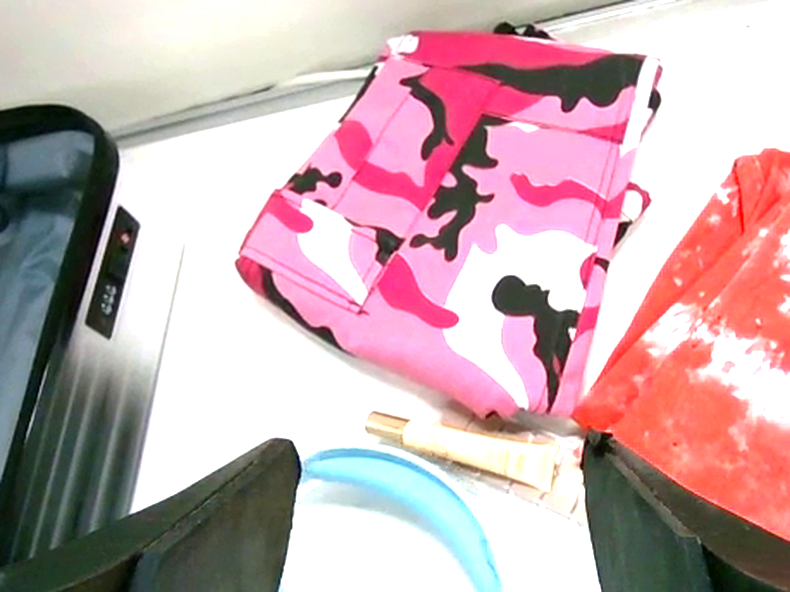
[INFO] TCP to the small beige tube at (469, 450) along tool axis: 149 mm
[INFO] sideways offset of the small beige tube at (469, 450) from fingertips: 10 mm to the right
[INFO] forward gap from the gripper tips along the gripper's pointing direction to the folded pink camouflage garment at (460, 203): 325 mm
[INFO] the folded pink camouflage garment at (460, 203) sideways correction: 5 mm to the right
